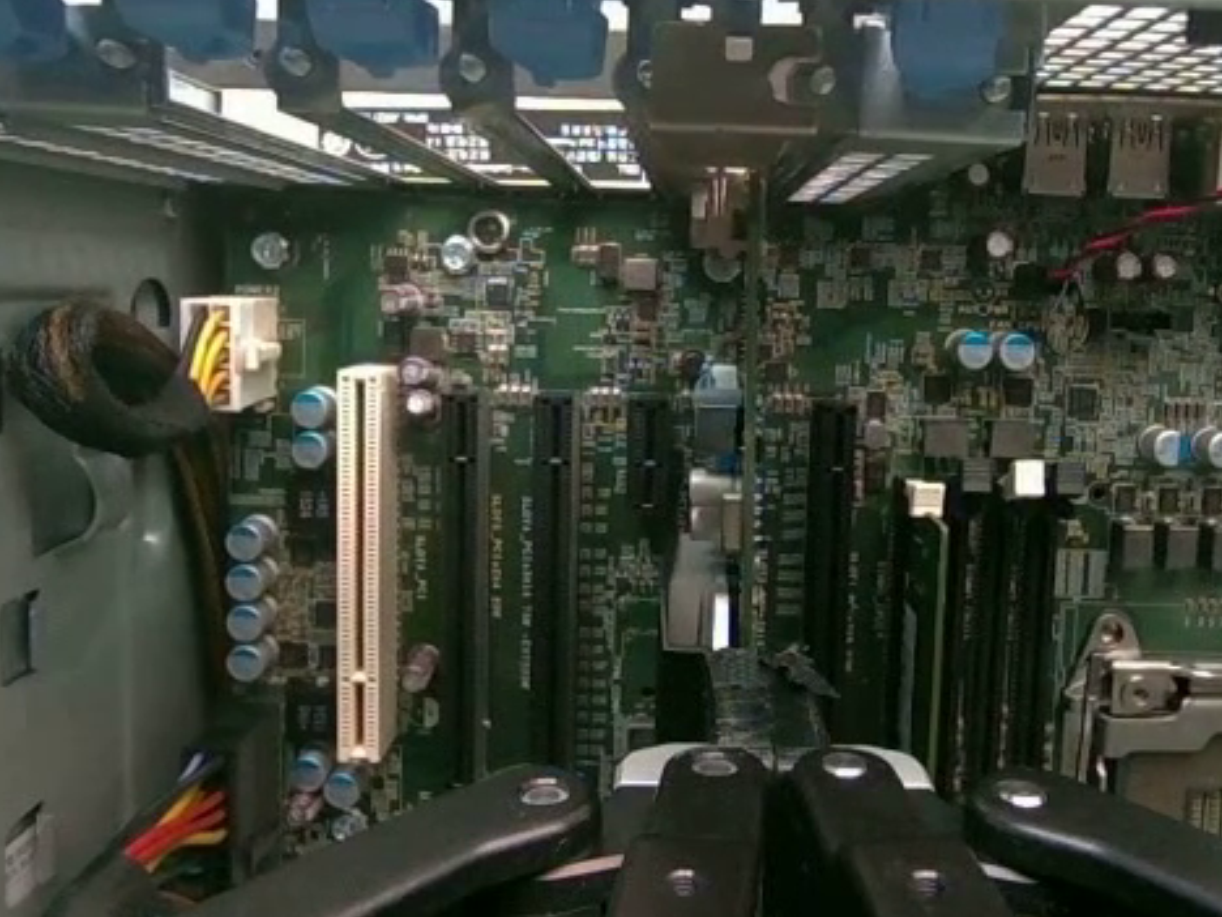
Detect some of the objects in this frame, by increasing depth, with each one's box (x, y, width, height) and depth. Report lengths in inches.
black cable bundle: [8, 298, 204, 159], 6.6 in
white power connector: [180, 295, 102, 118], 8.3 in
white PCI slot: [334, 366, 63, 397], 8.6 in
blue capacitor: [290, 431, 44, 39], 8.8 in
blue capacitor: [290, 384, 47, 47], 8.8 in
blue capacitor: [225, 596, 52, 47], 8.9 in
blue capacitor: [225, 637, 52, 47], 8.9 in
blue capacitor: [992, 332, 47, 42], 8.9 in
black RAM slot: [439, 392, 52, 389], 9.0 in
blue capacitor: [287, 747, 45, 47], 9.0 in
blue capacitor: [321, 765, 45, 45], 9.1 in
black RAM slot: [530, 392, 50, 373], 9.1 in
black RAM slot: [804, 400, 52, 290], 9.1 in

